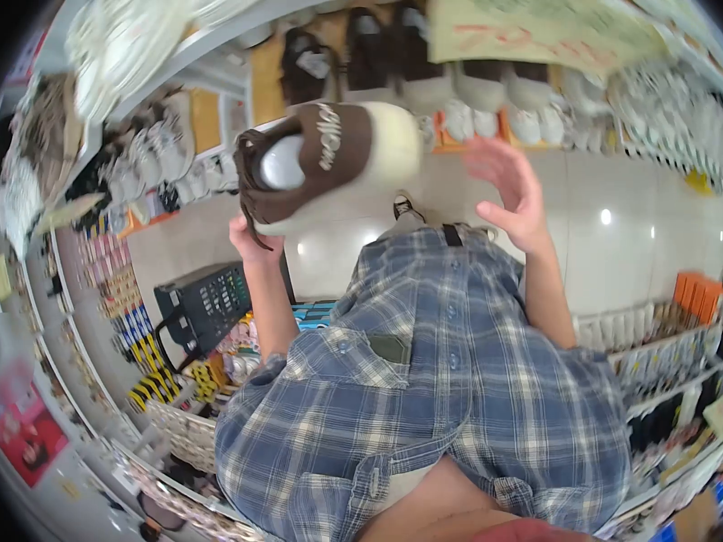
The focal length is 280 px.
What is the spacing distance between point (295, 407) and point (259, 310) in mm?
221

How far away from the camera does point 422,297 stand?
0.30m

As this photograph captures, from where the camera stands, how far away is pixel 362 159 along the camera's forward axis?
190 millimetres

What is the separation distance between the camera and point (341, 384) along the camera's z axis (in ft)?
0.75

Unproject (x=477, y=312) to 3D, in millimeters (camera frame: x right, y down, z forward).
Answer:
(135, 49, 304)

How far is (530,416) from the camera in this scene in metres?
0.17

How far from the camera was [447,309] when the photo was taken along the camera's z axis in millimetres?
300

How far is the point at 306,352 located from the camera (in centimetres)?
26.9

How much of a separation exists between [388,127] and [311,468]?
266mm

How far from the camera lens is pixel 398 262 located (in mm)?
422

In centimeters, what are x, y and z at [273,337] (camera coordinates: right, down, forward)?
(-13.9, 10.3, 41.2)

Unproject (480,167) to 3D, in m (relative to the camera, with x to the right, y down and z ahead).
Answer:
(0.146, -0.131, 0.306)

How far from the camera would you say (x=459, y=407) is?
0.610 ft

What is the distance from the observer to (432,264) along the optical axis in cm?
35.3
